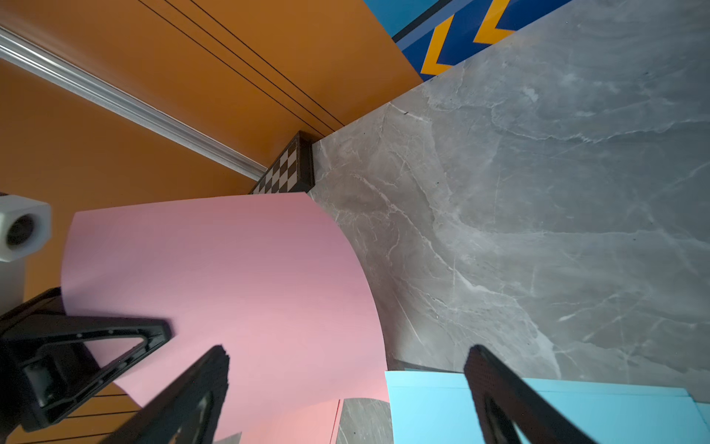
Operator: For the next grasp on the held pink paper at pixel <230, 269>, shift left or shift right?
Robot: left
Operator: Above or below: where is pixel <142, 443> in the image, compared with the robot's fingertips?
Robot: below
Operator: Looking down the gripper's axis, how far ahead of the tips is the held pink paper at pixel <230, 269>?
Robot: about 10.4 centimetres
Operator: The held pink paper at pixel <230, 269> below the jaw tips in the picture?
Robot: no
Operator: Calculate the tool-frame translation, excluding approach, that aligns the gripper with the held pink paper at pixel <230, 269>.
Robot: left by 9.9 centimetres, down by 4.1 centimetres
